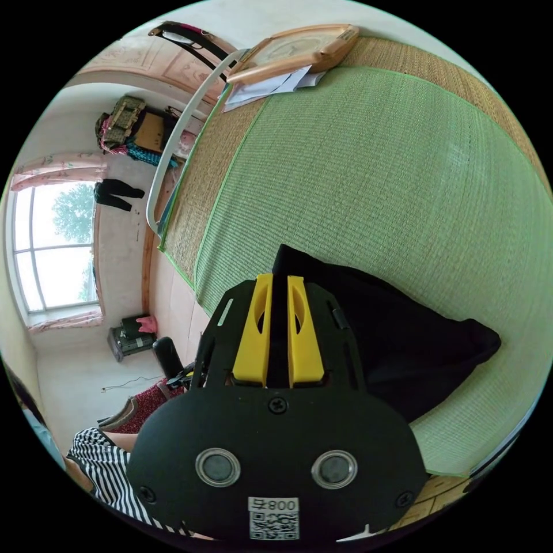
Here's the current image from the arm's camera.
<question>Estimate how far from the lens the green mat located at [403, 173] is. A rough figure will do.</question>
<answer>I'd estimate 139 mm.</answer>
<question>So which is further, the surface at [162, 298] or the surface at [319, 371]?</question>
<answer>The surface at [162, 298] is more distant.</answer>
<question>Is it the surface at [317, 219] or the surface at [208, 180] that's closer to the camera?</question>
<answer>It looks like the surface at [317, 219] is nearer.</answer>
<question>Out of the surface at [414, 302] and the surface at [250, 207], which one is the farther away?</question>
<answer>The surface at [250, 207], I'd say.</answer>
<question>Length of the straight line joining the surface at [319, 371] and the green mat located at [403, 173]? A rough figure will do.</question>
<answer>Estimated: 241 mm.</answer>
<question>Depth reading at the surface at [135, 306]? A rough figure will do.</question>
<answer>Estimated at 2230 mm.</answer>
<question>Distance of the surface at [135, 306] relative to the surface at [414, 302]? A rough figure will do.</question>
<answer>Looks like 3475 mm.</answer>
